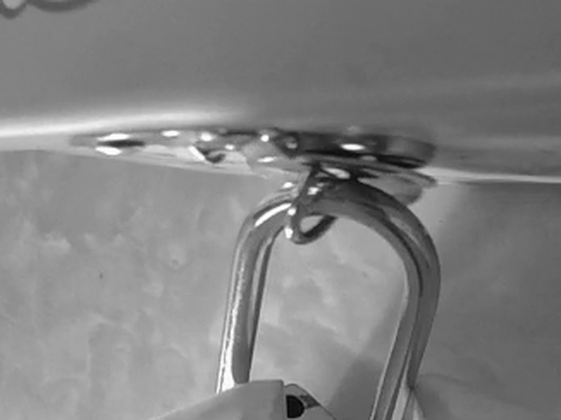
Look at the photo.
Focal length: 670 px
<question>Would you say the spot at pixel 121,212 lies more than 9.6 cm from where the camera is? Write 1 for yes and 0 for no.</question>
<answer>1</answer>
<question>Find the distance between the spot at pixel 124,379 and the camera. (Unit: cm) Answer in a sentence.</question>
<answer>Measured from the camera, the spot at pixel 124,379 is 17.7 cm away.</answer>
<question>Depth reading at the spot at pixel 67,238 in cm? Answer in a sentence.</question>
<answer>The z-distance from the camera to the spot at pixel 67,238 is 20.5 cm.</answer>
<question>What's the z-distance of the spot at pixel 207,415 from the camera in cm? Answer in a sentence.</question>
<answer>The distance from the camera to the spot at pixel 207,415 is 8.1 cm.</answer>
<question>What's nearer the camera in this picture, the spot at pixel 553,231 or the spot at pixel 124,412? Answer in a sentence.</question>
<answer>Of the spot at pixel 124,412 and the spot at pixel 553,231, the one nearer the lens is the spot at pixel 553,231.</answer>
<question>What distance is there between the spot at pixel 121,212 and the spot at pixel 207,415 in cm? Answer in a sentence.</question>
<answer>The direct distance between the spot at pixel 121,212 and the spot at pixel 207,415 works out to 11.2 cm.</answer>
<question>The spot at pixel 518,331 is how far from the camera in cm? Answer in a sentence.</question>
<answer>Measured from the camera, the spot at pixel 518,331 is 10.0 cm away.</answer>
